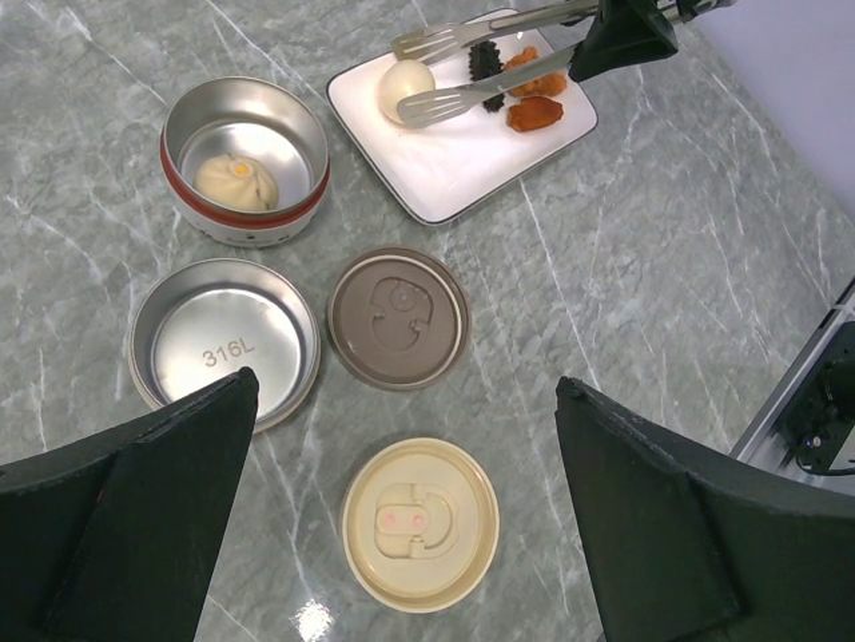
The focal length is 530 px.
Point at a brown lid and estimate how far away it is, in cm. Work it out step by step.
Pixel: (398, 321)
Endpoints: (348, 268), (450, 370)
Span in the image = √((450 - 348)² + (370 - 268)²) = 144 px
True span ≈ 11.4 cm
Distance from the camera = focal length × true span / span in the image = 530 × 11.4 / 144 = 42.0 cm
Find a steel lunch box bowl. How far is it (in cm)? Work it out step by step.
Pixel: (247, 117)
Endpoints: (245, 78), (245, 246)
Span in the image = 246 - 78 = 168 px
True span ≈ 12.2 cm
Distance from the camera = focal length × true span / span in the image = 530 × 12.2 / 168 = 38.5 cm
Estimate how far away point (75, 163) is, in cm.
37.3
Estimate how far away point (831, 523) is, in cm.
4.8
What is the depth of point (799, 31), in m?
0.648
